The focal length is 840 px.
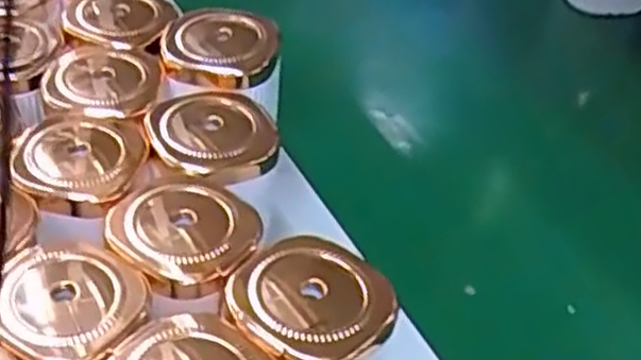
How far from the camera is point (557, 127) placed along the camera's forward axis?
0.668 metres

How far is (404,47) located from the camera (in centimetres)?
70.0

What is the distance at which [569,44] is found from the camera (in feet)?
2.163

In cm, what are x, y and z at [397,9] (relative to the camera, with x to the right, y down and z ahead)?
(5.8, -13.7, 71.0)

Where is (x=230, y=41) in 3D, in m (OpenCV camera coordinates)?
(-0.045, -0.066, 0.408)

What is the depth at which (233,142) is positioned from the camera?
1.167 feet

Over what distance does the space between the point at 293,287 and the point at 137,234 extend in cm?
6.2

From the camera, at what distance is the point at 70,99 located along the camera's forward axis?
368 mm

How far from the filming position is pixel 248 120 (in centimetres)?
36.5

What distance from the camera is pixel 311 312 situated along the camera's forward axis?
0.294m

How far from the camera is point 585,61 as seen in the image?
658 millimetres

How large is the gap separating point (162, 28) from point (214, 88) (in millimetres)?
52

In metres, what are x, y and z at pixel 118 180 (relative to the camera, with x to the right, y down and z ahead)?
(-0.081, 0.000, 0.328)

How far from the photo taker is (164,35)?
0.406 metres

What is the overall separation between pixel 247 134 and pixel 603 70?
381 mm

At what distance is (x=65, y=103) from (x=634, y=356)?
1.490ft
